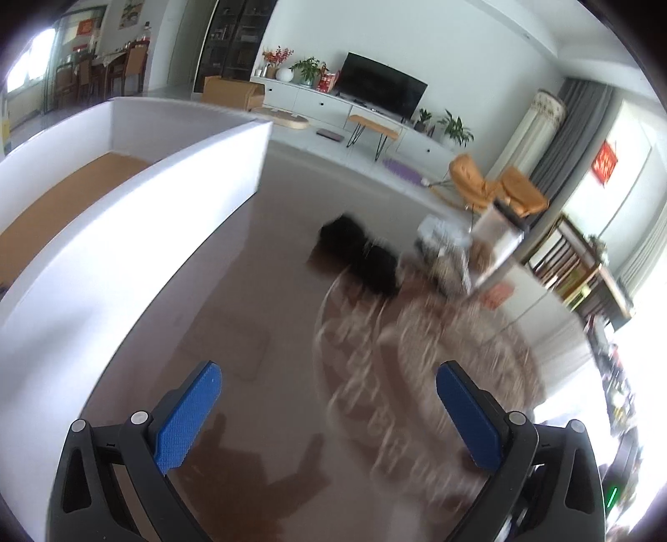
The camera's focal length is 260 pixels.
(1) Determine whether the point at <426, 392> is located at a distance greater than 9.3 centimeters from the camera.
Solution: yes
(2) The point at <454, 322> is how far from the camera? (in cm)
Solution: around 29.7 centimeters
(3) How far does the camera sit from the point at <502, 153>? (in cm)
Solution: around 205.7 centimeters
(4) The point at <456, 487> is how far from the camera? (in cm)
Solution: around 16.1 centimeters
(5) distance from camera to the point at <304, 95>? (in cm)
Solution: around 215.6 centimeters
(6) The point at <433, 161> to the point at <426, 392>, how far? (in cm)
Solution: around 278.8 centimeters
